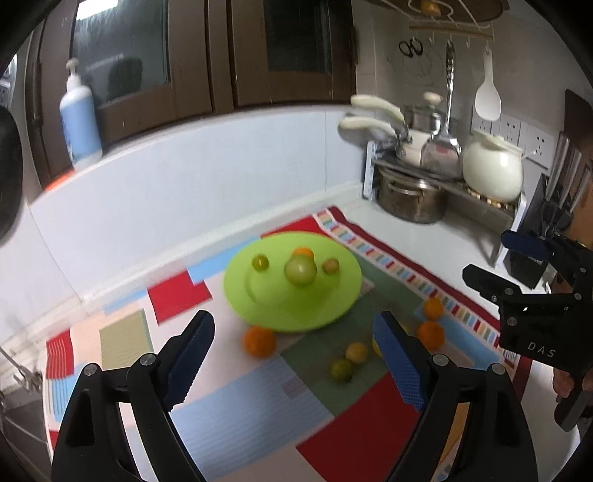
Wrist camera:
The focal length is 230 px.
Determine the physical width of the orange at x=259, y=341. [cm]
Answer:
4.2cm.
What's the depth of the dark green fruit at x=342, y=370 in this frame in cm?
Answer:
22.6cm.
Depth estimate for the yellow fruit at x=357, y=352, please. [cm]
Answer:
24.1cm.
